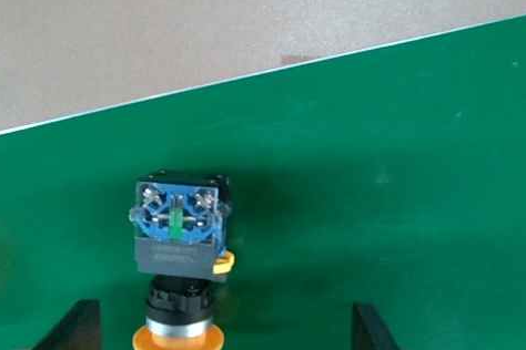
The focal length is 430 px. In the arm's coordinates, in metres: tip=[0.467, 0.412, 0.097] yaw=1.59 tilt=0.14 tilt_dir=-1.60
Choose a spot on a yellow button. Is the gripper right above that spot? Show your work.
Yellow button: pixel (179, 257)
Going straight down, the gripper lands at: (244, 279)
Gap right in the picture ≈ -0.020 m
Gap up in the picture ≈ 0.021 m
Picture right, in the arm's axes = (cos(yaw), sin(yaw)) = (cos(1.59), sin(1.59)) = (-0.019, 1.000)
Picture up, in the arm's axes = (-sin(yaw), cos(yaw)) = (-1.000, -0.019)
Move = gap right × picture right + gap up × picture up = -0.020 × (-0.019, 1.000) + 0.021 × (-1.000, -0.019) = (-0.021, -0.020) m
New position = tip + move = (0.467, 0.412) + (-0.021, -0.020) = (0.446, 0.392) m
Distance to move = √((-0.021)² + (-0.020)²) = 0.029 m
Lined up (within 0.02 m)? 0.029 ≥ 0.02, so no
